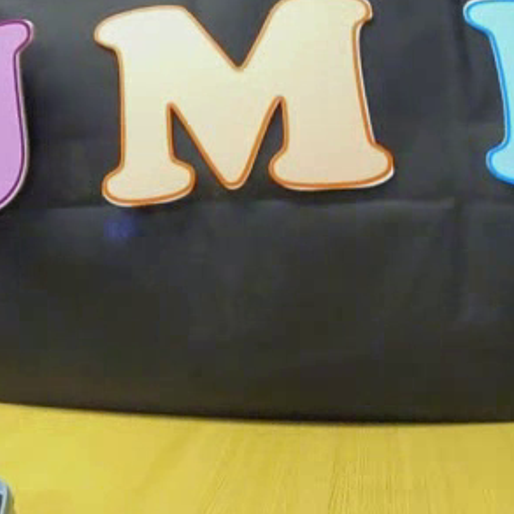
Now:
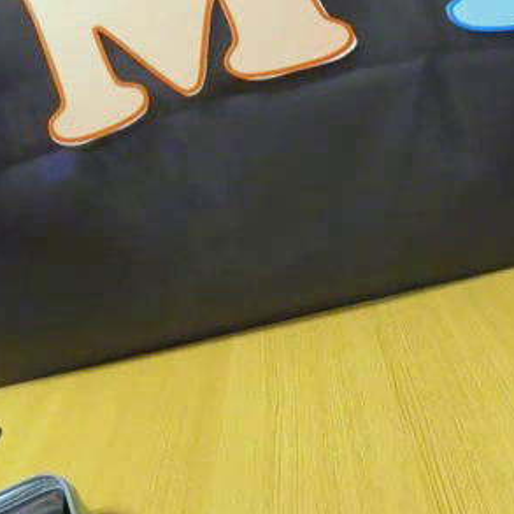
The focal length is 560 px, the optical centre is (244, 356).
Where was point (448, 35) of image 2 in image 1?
[481, 182]
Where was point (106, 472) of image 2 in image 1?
[47, 496]
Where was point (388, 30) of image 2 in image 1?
[427, 166]
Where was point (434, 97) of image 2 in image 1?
[451, 241]
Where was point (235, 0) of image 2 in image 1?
[296, 109]
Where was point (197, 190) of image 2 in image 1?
[215, 276]
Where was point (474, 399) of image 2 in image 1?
out of view
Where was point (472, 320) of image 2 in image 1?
[427, 455]
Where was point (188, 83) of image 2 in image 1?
[233, 177]
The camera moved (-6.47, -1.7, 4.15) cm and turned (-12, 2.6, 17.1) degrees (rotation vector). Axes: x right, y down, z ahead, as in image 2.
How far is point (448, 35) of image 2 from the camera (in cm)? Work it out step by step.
Match in image 1: (481, 182)
Lens distortion: too large to triangulate
Depth ~ 49.6 cm
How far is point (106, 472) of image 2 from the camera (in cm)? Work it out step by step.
Match in image 1: (47, 496)
Lens distortion: too large to triangulate
Depth ~ 56.0 cm
